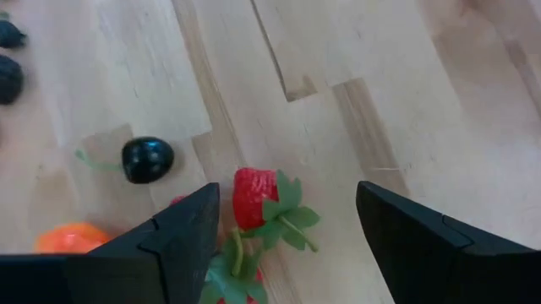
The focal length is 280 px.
How far should I advance the hand so its fingertips are level with the strawberry located at (256,196) (mm)? Just the number. 17
Is the gripper lined up with the dark berry located at (148,160) to within 30 mm? Write 1 for yes and 0 for no. 0
how far do I still have to push forward to be even with the dark berry located at (148,160)
Give it in mm. Just the number. 28
How far to the left or right of where the gripper is pointing is the strawberry located at (256,196) (mm)? Just the number. Use signs: + is right. -16
